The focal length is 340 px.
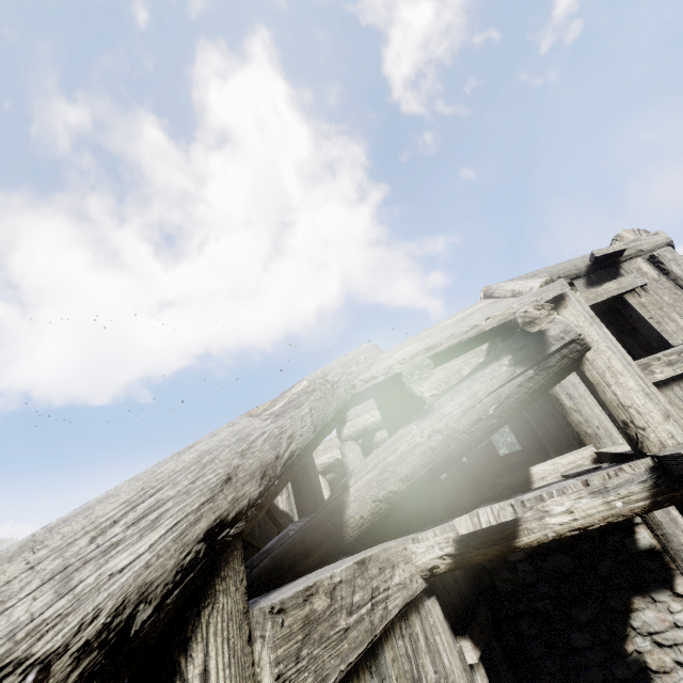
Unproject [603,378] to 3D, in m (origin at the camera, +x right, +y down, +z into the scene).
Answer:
(2.27, 0.32, 2.96)

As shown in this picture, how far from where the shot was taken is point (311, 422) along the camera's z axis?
2457mm

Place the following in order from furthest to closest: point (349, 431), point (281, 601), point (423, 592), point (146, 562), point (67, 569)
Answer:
1. point (349, 431)
2. point (423, 592)
3. point (281, 601)
4. point (146, 562)
5. point (67, 569)

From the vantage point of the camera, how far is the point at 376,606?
2.20 meters

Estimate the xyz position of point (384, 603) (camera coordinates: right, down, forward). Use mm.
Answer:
(293, 1777, 2316)

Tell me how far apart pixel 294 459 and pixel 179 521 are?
0.89 meters

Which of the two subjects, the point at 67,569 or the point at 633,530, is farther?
the point at 633,530

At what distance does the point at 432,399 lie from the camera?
8.14m

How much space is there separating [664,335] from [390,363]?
13.2 ft

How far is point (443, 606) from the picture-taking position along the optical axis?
3342mm

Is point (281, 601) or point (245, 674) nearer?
point (245, 674)

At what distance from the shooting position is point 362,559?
232cm

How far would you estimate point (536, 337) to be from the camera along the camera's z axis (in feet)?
10.4

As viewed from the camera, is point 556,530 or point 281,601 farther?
point 556,530

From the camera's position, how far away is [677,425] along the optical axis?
266cm

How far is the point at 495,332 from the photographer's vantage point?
18.5 feet

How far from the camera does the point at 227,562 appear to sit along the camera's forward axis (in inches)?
56.5

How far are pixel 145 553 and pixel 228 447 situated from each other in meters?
0.65

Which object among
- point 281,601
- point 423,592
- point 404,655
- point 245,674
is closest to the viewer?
point 245,674

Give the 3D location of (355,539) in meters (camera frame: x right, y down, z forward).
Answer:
(0.15, 2.00, 3.46)

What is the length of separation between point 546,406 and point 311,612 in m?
6.93

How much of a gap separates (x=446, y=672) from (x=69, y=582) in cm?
314

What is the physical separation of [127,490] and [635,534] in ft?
18.1
